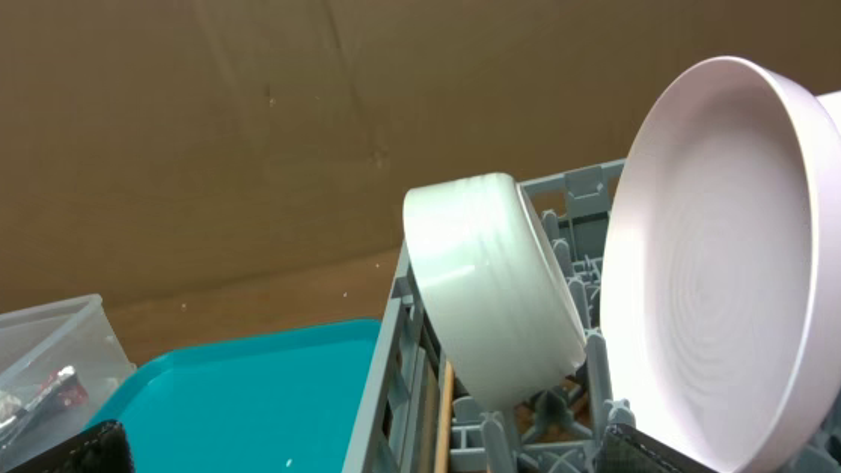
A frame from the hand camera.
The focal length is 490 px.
Prompt: lateral offset of the smooth grey bowl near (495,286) from the end effector's fingertips. (Unit: inches) Digits only. Use signs: + is right.
Response: +2

Prompt: What's the spacing between the jaw tips and the round pale pink plate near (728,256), in inches? Digits only.
Response: 8

Prompt: How far does the hand need to go straight ahead to be even with the smooth grey bowl, in inches? Digits only.
Response: 4

